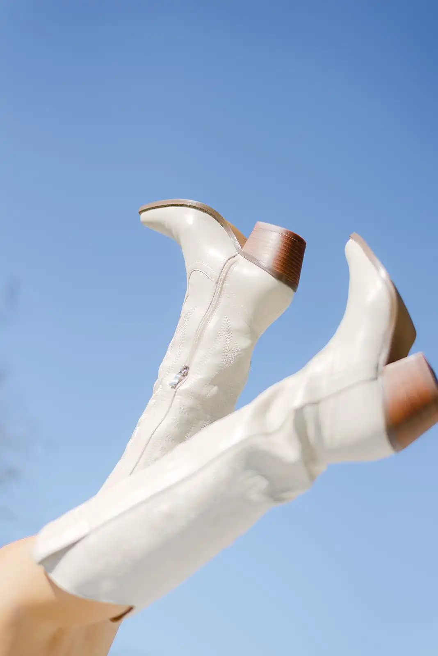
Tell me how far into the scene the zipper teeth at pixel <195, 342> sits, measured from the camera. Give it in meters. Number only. 1.27
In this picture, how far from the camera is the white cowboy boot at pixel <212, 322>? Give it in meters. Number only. 1.27
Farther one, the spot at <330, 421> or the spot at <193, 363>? spot at <193, 363>
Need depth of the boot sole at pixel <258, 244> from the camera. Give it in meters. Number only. 1.25
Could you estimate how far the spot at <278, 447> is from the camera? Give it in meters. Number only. 0.88
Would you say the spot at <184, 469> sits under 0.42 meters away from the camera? no
